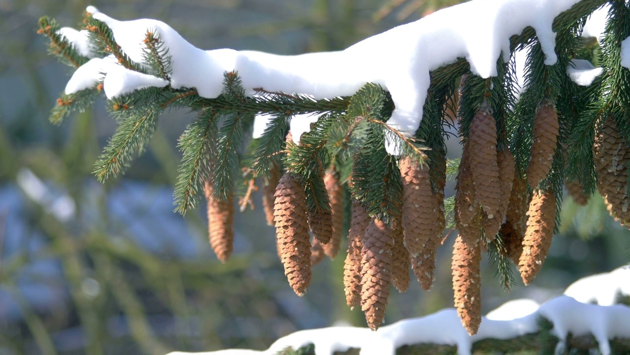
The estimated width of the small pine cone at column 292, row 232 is 3.2 cm.
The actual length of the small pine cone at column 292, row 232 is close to 12.3 cm.
